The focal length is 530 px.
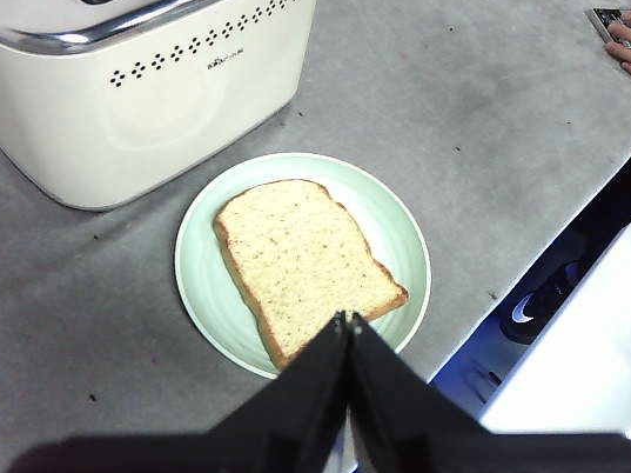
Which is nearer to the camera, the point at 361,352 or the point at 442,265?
the point at 361,352

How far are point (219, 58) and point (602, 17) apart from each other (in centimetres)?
59.6

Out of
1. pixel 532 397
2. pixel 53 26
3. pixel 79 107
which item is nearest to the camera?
pixel 53 26

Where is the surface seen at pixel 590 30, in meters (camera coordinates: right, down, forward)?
(0.366, -0.275, 0.688)

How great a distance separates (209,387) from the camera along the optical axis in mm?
380

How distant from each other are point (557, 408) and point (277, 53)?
0.355m

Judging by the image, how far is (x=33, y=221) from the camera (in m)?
0.418

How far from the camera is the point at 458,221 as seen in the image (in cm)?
49.2

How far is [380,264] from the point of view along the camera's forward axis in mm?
434

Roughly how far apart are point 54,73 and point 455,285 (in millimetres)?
334

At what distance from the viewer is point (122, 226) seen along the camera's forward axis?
428 mm

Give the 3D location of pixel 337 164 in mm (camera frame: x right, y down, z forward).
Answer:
(20, -66, 480)

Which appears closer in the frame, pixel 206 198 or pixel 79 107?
pixel 79 107

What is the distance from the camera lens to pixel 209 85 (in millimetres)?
378

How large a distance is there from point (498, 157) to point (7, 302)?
451 millimetres

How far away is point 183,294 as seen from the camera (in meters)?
0.387

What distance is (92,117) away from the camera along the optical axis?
0.325 metres
